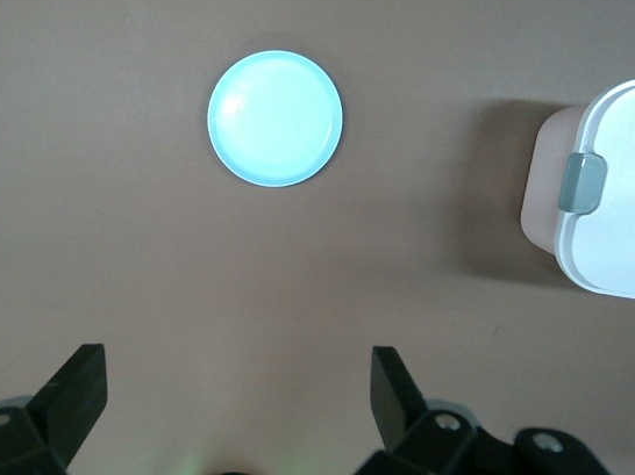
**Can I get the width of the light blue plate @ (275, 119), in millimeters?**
It measures about 187 millimeters.

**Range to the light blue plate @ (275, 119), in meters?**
0.634 meters from the camera.

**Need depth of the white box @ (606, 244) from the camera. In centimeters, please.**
About 49.0 centimeters from the camera.

